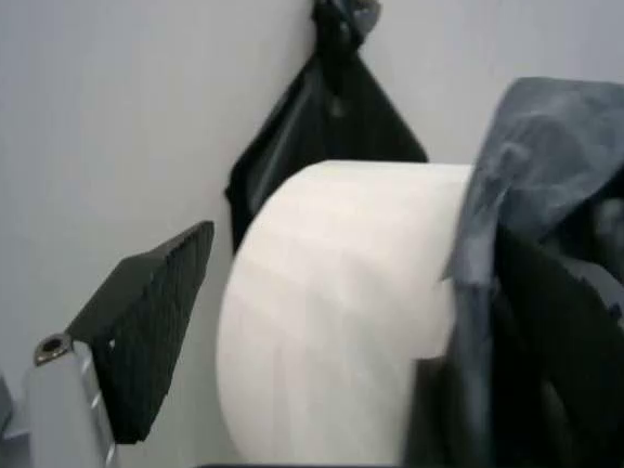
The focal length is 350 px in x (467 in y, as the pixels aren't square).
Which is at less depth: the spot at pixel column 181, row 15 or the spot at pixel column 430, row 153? The spot at pixel column 181, row 15.
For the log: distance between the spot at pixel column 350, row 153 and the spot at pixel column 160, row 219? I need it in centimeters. 22.7 centimeters.
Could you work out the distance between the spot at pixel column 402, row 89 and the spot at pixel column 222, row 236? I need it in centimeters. 31.5 centimeters.
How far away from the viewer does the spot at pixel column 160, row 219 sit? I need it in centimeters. 34.3 centimeters.
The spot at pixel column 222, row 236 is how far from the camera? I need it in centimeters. 39.5 centimeters.
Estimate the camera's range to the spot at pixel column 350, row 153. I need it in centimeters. 44.0 centimeters.
